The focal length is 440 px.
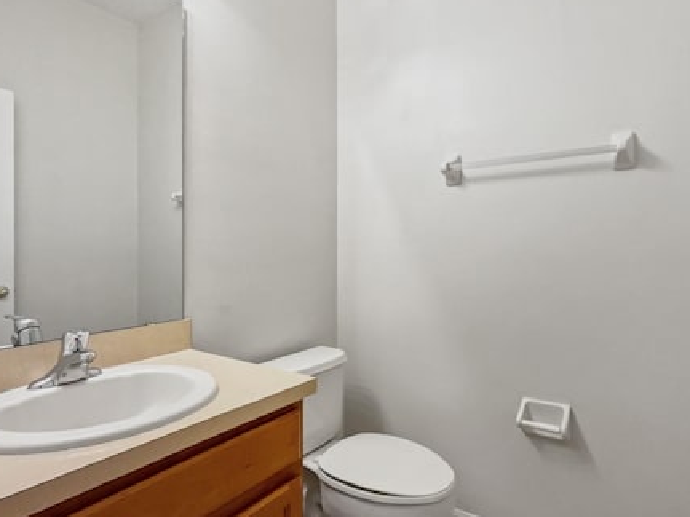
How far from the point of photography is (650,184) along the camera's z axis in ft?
4.09

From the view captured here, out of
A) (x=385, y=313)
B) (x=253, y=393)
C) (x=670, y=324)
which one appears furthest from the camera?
(x=385, y=313)

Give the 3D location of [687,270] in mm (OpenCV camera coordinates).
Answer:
(1014, 33, 1219)

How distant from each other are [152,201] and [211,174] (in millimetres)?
224

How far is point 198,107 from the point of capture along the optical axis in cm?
146

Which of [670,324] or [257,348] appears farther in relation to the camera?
[257,348]

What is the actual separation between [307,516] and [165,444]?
3.69 feet

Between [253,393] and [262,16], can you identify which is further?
[262,16]

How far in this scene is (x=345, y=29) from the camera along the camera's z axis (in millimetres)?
1944

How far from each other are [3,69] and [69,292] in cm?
56

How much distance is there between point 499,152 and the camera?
154 cm

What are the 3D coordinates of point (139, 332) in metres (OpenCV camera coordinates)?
(-0.57, 0.20, 1.33)

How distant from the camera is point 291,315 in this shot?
1.83 metres

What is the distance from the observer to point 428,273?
5.78ft

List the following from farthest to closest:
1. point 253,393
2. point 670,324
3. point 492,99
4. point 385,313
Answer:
point 385,313
point 492,99
point 670,324
point 253,393

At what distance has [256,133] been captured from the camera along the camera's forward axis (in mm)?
1649

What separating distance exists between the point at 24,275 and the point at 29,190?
20 cm

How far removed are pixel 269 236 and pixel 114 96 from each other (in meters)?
0.69

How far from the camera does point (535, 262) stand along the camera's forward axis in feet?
4.90

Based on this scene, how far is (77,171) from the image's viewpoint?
121cm

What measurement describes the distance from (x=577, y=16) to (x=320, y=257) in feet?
4.43

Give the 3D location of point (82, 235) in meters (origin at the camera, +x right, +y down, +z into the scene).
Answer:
(-0.68, -0.07, 1.23)

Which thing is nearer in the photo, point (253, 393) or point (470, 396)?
point (253, 393)
